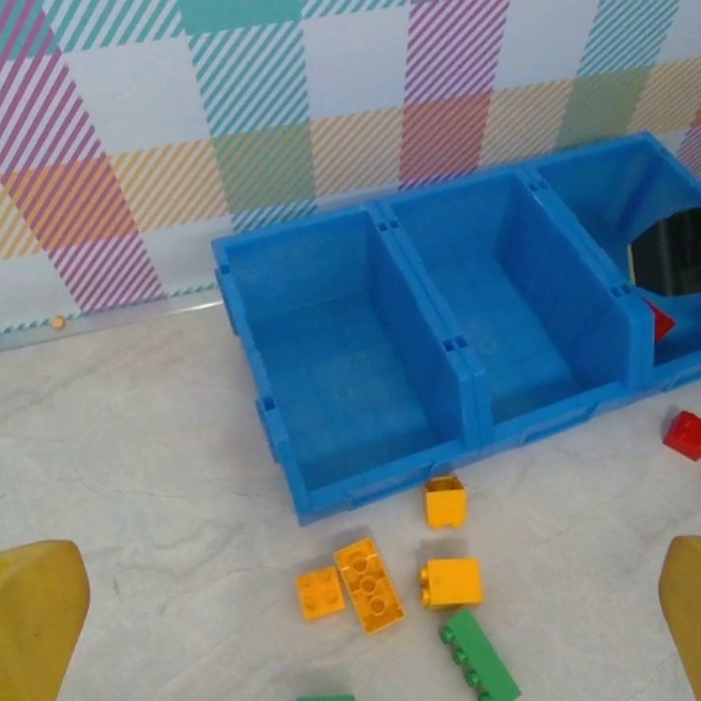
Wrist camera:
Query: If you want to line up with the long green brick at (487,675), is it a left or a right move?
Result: right
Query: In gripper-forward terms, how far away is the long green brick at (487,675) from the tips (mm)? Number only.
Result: 184
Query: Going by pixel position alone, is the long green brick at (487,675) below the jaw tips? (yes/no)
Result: yes
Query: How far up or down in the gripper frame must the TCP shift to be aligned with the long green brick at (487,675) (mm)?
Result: down: 296
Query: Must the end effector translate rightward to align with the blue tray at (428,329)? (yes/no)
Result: yes
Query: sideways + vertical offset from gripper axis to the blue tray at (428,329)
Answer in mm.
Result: right: 49 and down: 110
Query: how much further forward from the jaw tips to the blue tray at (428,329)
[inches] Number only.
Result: 13.7
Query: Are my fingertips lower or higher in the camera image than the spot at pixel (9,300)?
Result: lower
